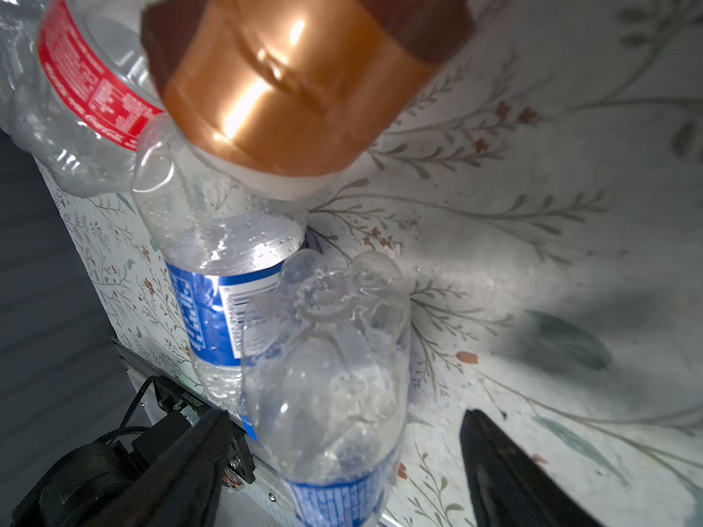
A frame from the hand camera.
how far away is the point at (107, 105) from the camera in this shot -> Approximately 10.6 centimeters.
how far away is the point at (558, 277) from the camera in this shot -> Approximately 9.0 centimeters.
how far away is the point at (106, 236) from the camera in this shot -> Approximately 33.4 centimeters.
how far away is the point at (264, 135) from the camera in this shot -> Approximately 5.9 centimeters.
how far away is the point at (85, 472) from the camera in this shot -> Approximately 27.7 centimeters.
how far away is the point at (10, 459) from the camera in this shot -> Approximately 45.2 centimeters.
